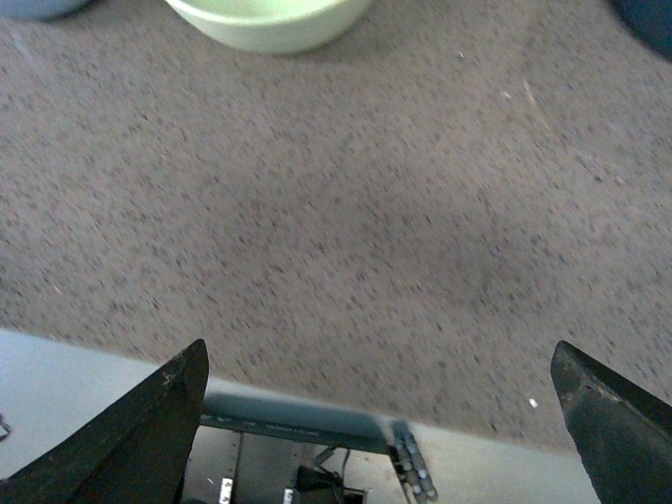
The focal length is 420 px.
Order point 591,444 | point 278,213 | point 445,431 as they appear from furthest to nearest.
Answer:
point 278,213, point 445,431, point 591,444

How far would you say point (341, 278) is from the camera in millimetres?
219

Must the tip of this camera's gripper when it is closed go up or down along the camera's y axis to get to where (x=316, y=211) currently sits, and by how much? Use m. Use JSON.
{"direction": "up", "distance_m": 0.047}

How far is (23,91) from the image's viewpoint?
0.246 meters

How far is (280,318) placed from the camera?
21.8cm

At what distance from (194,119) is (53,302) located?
0.127m

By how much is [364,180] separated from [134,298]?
5.48 inches

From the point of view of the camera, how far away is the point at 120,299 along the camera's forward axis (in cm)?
22.3

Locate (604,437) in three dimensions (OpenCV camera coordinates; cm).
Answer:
(5.4, 3.6, 8.3)

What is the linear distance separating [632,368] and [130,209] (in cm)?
27.5

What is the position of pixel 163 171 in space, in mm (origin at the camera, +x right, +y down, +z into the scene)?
(-97, -48, 233)

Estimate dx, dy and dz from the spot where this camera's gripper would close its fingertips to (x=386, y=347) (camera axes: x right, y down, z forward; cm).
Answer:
(1.8, 2.3, 11.2)

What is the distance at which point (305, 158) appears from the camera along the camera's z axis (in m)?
0.230

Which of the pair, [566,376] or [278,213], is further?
[278,213]

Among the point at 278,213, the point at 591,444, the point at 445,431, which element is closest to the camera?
the point at 591,444

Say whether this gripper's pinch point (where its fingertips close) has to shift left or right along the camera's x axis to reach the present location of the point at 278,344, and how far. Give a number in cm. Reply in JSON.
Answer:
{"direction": "left", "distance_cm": 3.8}

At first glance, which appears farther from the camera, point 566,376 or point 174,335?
point 174,335

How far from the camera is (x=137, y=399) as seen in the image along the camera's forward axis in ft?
0.251

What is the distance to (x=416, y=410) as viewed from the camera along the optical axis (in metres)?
0.207

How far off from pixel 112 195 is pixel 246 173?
0.077 meters

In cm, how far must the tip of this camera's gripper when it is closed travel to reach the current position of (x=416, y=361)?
11.9

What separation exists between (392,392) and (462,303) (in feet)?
0.188

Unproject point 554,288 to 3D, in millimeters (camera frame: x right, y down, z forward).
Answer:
(112, 16, 213)

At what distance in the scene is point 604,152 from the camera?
22.2cm

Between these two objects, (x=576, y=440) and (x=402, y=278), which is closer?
(x=576, y=440)

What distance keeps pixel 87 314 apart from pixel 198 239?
2.82 inches

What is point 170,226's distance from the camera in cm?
22.9
